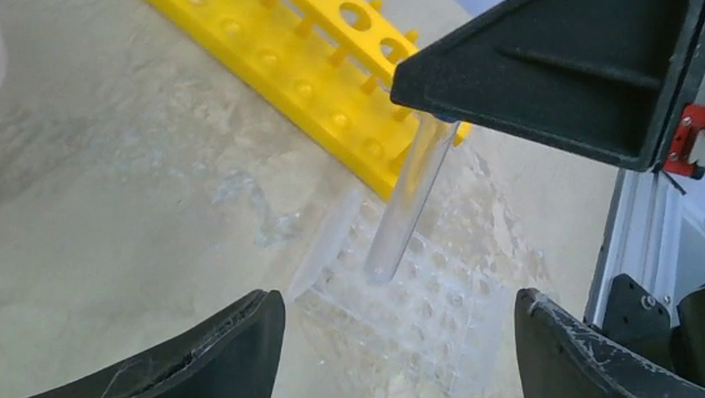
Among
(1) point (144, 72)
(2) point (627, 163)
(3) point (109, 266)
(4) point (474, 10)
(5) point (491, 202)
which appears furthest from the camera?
(4) point (474, 10)

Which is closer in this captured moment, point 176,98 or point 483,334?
point 176,98

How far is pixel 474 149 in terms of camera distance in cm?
47.9

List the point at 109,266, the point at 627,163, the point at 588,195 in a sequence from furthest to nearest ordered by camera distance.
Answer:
1. the point at 588,195
2. the point at 109,266
3. the point at 627,163

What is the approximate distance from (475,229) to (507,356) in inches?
4.04

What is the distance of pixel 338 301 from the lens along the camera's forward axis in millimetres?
351

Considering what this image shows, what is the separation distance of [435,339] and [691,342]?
0.570ft

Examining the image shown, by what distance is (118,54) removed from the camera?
0.36 metres

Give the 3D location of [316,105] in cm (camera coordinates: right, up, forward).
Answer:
(-2.4, 6.5, 39.8)

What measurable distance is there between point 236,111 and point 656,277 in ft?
1.38

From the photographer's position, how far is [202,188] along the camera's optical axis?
1.131 ft

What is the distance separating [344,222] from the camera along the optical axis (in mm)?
381

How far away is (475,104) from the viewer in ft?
0.54

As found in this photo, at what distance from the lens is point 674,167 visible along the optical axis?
143mm

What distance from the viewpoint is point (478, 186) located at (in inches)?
18.14

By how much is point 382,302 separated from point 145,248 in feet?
0.48

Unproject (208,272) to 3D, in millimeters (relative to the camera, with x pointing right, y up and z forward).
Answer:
(-79, -42, 323)

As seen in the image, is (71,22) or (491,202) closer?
(71,22)

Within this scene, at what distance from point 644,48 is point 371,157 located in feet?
0.87

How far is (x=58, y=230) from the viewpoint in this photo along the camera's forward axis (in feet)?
0.98

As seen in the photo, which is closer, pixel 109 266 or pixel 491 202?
pixel 109 266

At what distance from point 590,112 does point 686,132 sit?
0.088ft

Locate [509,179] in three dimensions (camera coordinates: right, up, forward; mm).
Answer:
(142, 18, 484)
